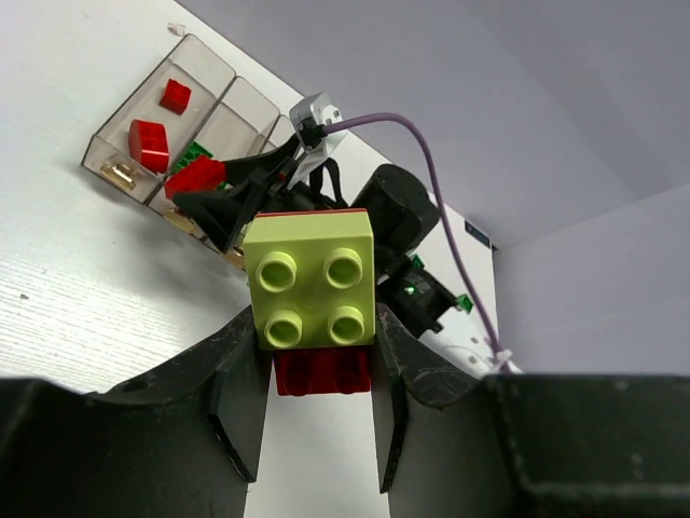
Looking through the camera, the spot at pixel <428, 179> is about 91.7 centimetres away.
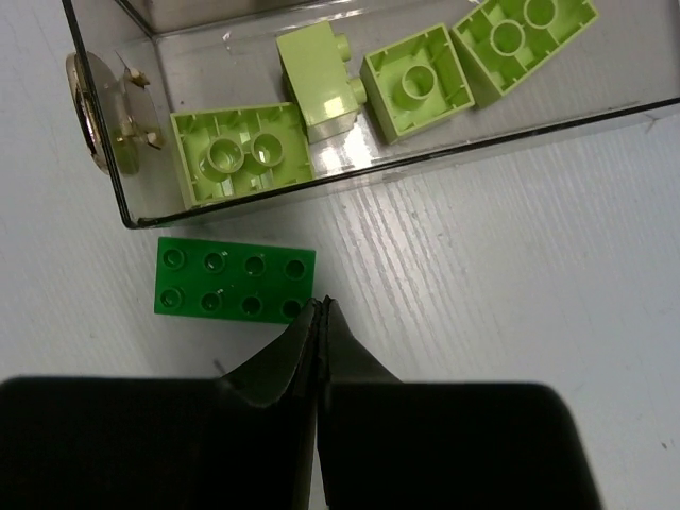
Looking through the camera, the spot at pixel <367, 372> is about 8.3 centimetres away.
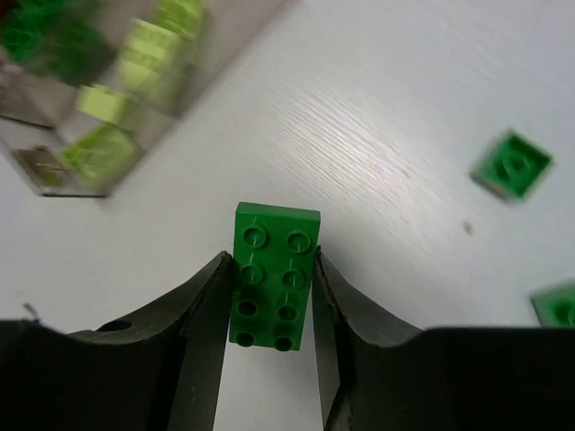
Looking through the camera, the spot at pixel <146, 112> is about 26.8 centimetres away.
